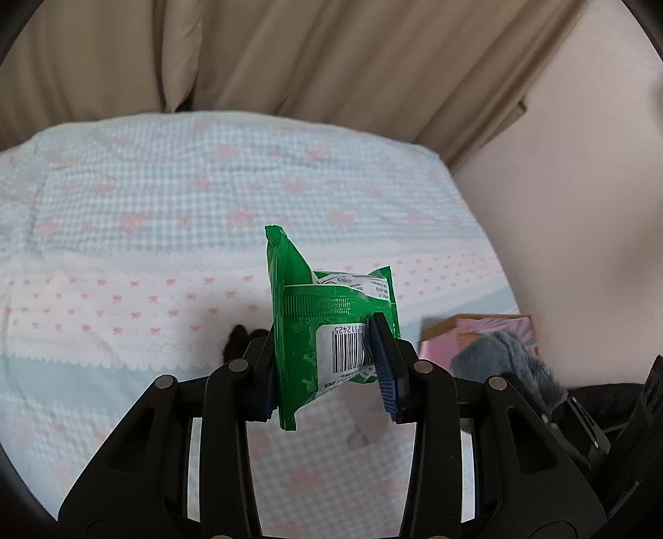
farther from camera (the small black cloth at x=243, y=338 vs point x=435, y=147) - point x=435, y=147
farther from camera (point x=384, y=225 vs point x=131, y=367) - point x=384, y=225
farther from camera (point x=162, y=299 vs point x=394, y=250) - point x=394, y=250
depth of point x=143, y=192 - 14.0 inches
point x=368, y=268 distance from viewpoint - 19.3 inches
